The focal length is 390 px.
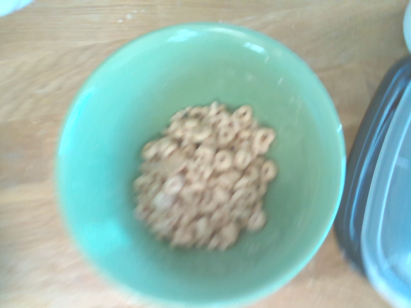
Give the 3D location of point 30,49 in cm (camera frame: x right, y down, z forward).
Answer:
(-14.0, -8.1, 31.2)

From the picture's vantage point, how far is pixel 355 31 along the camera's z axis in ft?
1.008

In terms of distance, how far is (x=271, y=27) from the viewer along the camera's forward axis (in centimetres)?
31.0

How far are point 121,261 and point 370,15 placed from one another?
260 millimetres

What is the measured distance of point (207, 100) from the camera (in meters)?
0.280

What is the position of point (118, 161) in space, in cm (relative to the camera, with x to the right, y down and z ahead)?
(-5.8, 0.7, 25.9)

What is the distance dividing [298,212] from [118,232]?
0.367 ft

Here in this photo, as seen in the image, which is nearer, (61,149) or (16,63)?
(61,149)

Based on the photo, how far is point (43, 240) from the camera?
28.5 centimetres

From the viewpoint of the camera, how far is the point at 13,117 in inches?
11.89

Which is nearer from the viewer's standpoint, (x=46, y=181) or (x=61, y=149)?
(x=61, y=149)

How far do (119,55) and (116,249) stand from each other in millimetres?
114

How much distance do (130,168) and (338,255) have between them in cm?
15.9

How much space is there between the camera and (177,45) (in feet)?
0.767

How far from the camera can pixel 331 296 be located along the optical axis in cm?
27.4

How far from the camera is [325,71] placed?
0.989ft

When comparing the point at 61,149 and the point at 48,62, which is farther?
the point at 48,62
